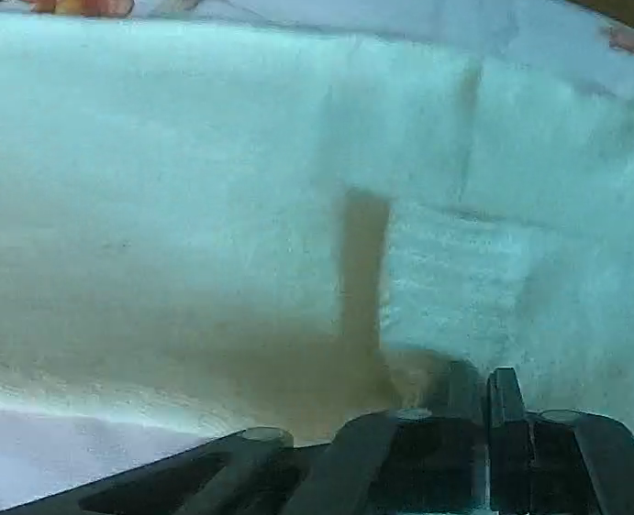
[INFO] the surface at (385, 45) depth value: 0.220 m
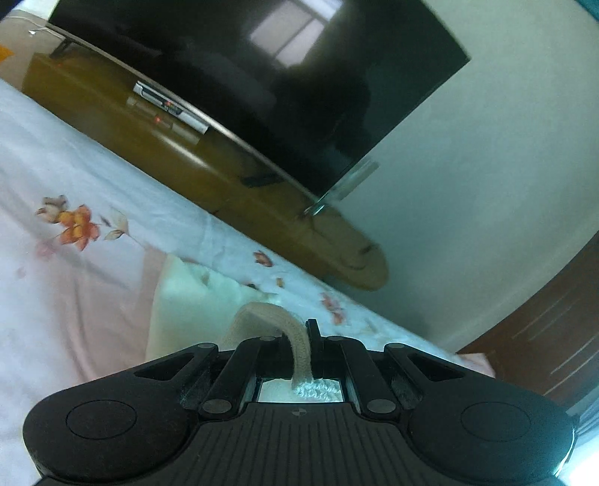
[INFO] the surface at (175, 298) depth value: 0.229 m
